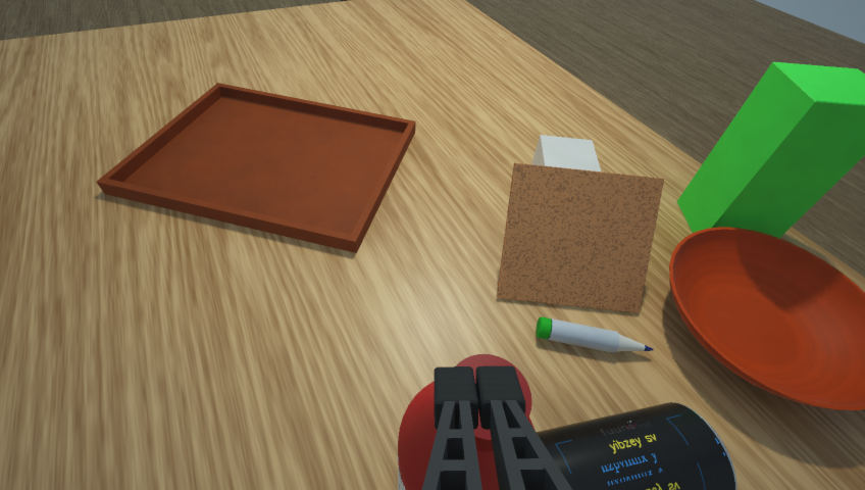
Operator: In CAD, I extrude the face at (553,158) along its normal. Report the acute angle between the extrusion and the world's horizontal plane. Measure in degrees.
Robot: approximately 90°
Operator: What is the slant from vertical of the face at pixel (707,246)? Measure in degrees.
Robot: approximately 37°
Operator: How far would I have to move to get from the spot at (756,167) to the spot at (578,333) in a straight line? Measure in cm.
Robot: approximately 22.5 cm
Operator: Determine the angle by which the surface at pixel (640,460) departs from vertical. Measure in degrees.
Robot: approximately 89°
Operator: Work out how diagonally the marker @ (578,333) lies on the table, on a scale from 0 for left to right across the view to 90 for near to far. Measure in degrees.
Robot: approximately 11°
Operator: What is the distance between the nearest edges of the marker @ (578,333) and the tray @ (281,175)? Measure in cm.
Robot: approximately 18.2 cm
